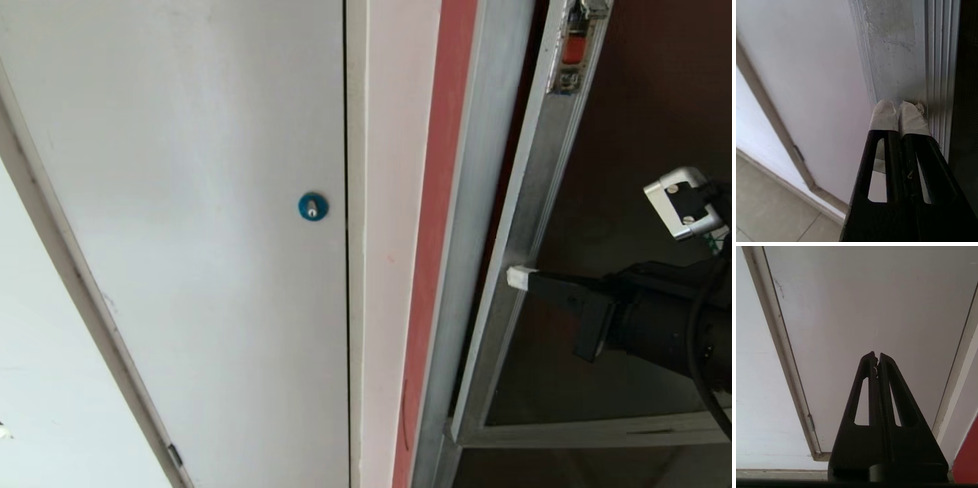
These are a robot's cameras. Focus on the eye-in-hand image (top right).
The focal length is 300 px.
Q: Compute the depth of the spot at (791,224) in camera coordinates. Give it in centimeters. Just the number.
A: 145.5
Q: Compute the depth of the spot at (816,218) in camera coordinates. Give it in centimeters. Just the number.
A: 144.8
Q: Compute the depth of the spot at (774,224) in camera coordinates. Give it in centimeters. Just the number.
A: 147.5
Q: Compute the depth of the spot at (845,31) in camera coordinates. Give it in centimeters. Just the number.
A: 50.9
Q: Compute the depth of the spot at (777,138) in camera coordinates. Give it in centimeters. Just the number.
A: 110.4
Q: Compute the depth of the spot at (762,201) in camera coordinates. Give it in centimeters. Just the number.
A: 158.1
